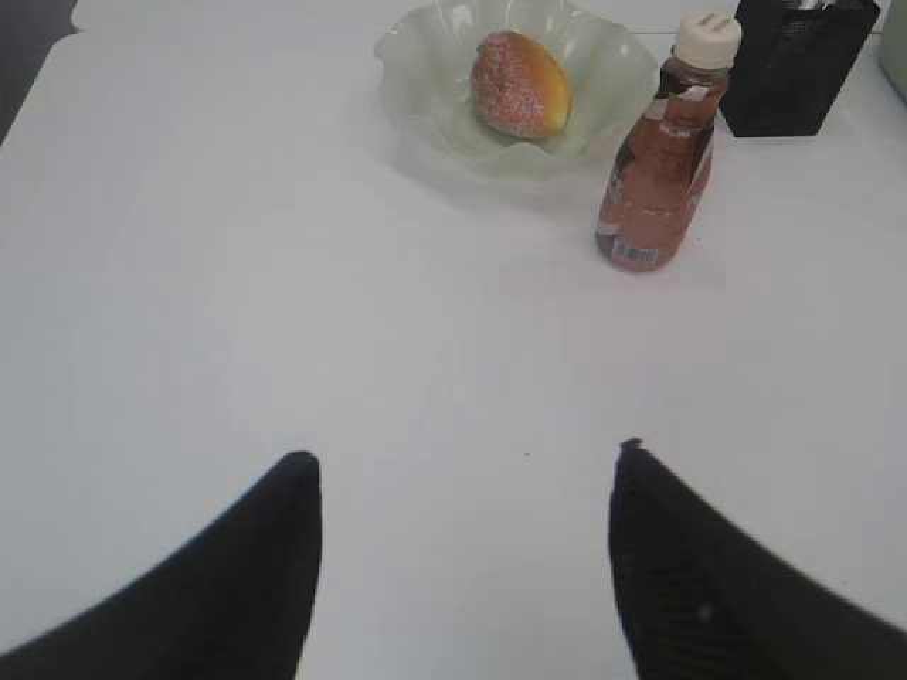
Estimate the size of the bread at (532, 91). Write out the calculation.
Physical size ~ 7.9 cm
Edges: (473, 71), (571, 104)
Apparent size = sqrt((571 - 473)**2 + (104 - 71)**2) = 103 px
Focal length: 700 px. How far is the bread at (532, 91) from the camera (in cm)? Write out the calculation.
Depth = focal length * physical size / apparent size = 700 * 7.9 / 103 = 53.7 cm
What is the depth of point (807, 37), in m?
0.50
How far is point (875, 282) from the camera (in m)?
0.47
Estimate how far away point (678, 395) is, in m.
0.41
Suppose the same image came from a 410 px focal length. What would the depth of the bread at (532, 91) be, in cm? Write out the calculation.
Depth = focal length * physical size / apparent size = 410 * 7.9 / 103 = 31.4 cm
